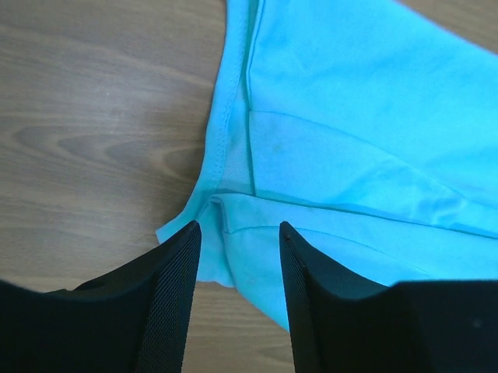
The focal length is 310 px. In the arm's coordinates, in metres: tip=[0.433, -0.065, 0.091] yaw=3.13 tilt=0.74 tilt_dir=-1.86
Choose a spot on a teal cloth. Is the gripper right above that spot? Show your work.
Teal cloth: pixel (353, 124)
Spot straight below the gripper: (225, 210)
Offset right in the image ≈ 0.099 m
Offset up in the image ≈ 0.053 m
Image right, in the arm's axes = (cos(yaw), sin(yaw)) = (cos(3.13), sin(3.13)) = (-1.000, 0.012)
Image up, in the arm's axes = (-sin(yaw), cos(yaw)) = (-0.012, -1.000)
Move = offset right × image right + offset up × image up = 0.099 × (-1.000, 0.012) + 0.053 × (-0.012, -1.000) = (-0.100, -0.052) m
New position = tip + move = (0.433, -0.065) + (-0.100, -0.052) = (0.333, -0.117) m
Length of the move = √((-0.100)² + (-0.052)²) = 0.113 m
Lined up (within 0.02 m)? 0.113 ≥ 0.02, so no
